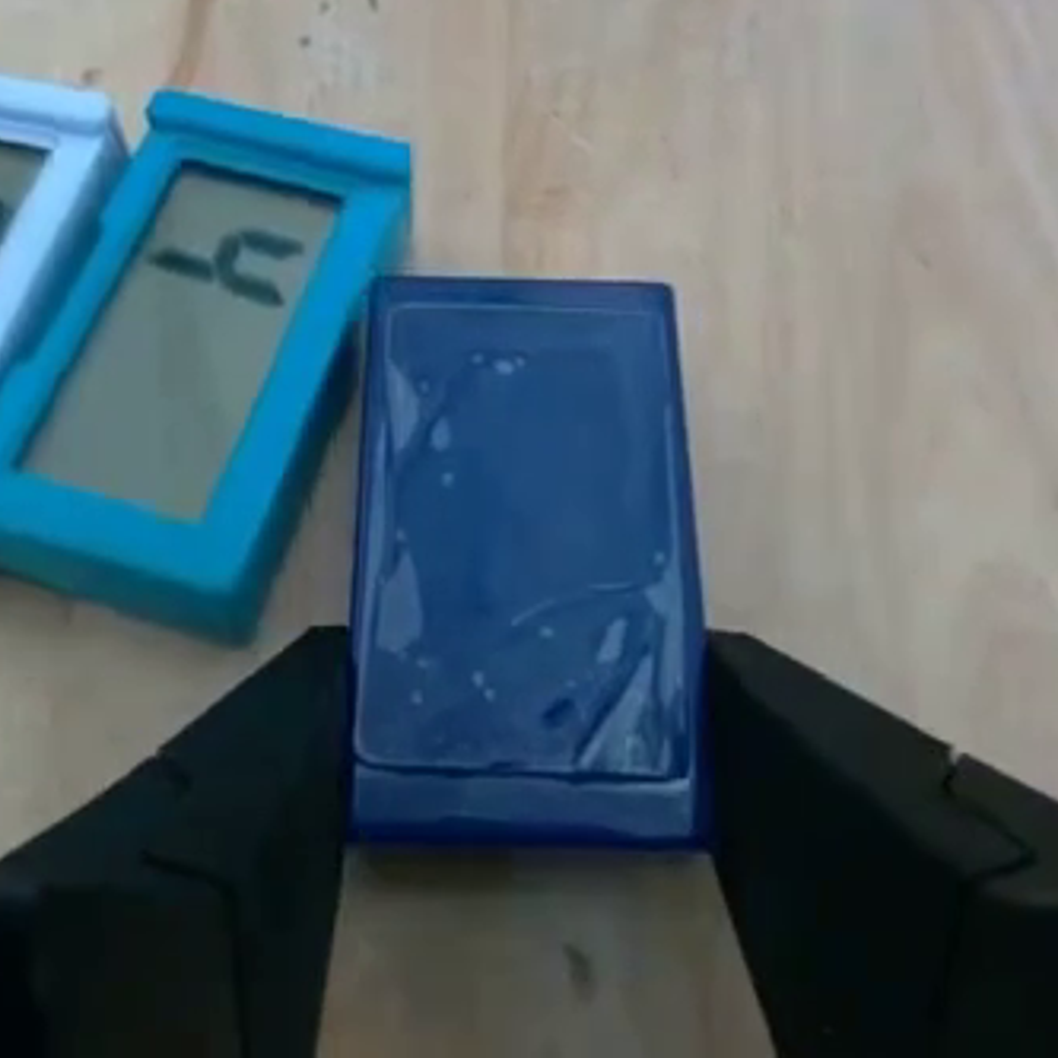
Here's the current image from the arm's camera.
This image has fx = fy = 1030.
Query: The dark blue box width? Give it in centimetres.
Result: 3.3
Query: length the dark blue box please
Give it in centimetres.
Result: 5.9
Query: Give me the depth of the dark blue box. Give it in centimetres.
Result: 10.0
